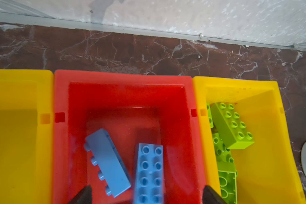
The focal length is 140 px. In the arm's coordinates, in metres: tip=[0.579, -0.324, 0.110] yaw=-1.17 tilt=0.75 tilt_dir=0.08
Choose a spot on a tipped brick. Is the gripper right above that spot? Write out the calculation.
Tipped brick: at (108, 161)
Going straight down, the gripper lands at: (133, 179)
Offset right in the picture ~ -0.027 m
Offset up in the picture ~ 0.017 m
Picture right, in the arm's axes = (cos(yaw), sin(yaw)) = (cos(-1.17), sin(-1.17)) = (0.390, -0.921)
Picture up, in the arm's axes = (-sin(yaw), cos(yaw)) = (0.921, 0.390)
Move = offset right * picture right + offset up * picture up = -0.027 * (0.390, -0.921) + 0.017 * (0.921, 0.390) = (0.005, 0.031) m
Goal = tip + move = (0.579, -0.324) + (0.005, 0.031) = (0.584, -0.293) m
Distance to move = sqrt(0.005**2 + 0.031**2) = 0.031 m
Lined up (within 0.02 m)? 0.031 >= 0.02, so no
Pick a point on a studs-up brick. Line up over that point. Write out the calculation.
Studs-up brick: at (149, 174)
Going straight down, the gripper lands at: (133, 179)
Offset right in the picture ~ 0.018 m
Offset up in the picture ~ 0.003 m
Picture right, in the arm's axes = (cos(yaw), sin(yaw)) = (cos(-1.17), sin(-1.17)) = (0.390, -0.921)
Picture up, in the arm's axes = (-sin(yaw), cos(yaw)) = (0.921, 0.390)
Move = offset right * picture right + offset up * picture up = 0.018 * (0.390, -0.921) + 0.003 * (0.921, 0.390) = (0.010, -0.015) m
Goal = tip + move = (0.579, -0.324) + (0.010, -0.015) = (0.589, -0.339) m
Distance to move = sqrt(0.010**2 + (-0.015)**2) = 0.018 m
Already lined up (within 0.02 m)? 0.018 < 0.02, so yes
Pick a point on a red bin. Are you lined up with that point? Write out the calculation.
Red bin: at (121, 78)
Going straight down, the gripper lands at: (133, 179)
Offset right in the picture ~ -0.020 m
Offset up in the picture ~ 0.082 m
Picture right, in the arm's axes = (cos(yaw), sin(yaw)) = (cos(-1.17), sin(-1.17)) = (0.390, -0.921)
Picture up, in the arm's axes = (-sin(yaw), cos(yaw)) = (0.921, 0.390)
Move = offset right * picture right + offset up * picture up = -0.020 * (0.390, -0.921) + 0.082 * (0.921, 0.390) = (0.068, 0.050) m
Goal = tip + move = (0.579, -0.324) + (0.068, 0.050) = (0.647, -0.274) m
Distance to move = sqrt(0.068**2 + 0.050**2) = 0.084 m
Lined up (within 0.02 m)? 0.084 >= 0.02, so no
